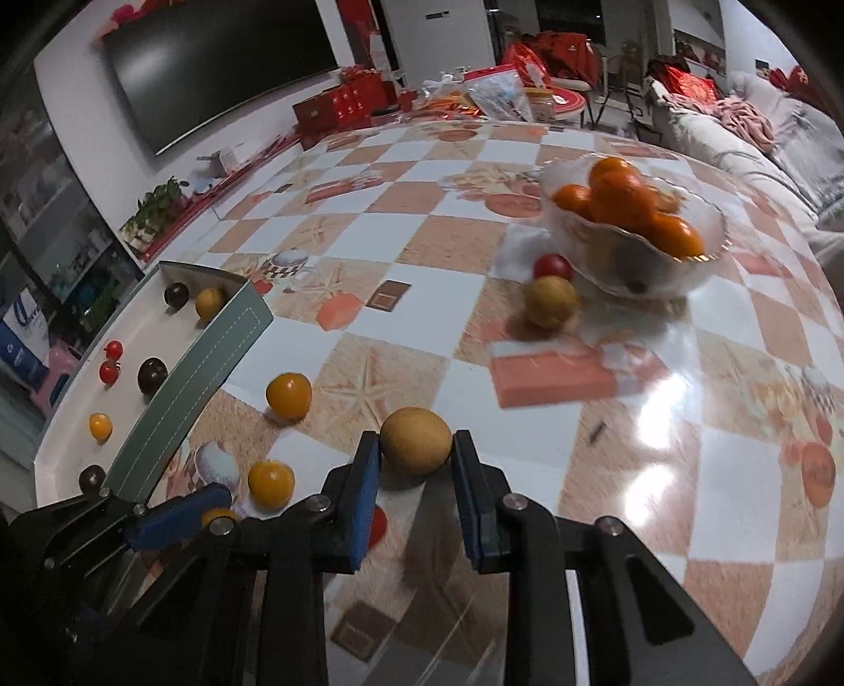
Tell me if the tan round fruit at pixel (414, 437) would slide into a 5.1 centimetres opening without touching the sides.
Yes.
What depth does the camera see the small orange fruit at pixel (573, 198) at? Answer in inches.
It's 6.0 inches away.
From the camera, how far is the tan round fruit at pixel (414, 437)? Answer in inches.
It's about 4.3 inches away.
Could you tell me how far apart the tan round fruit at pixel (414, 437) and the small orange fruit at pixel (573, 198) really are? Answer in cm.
Roughly 15.5 centimetres in a straight line.
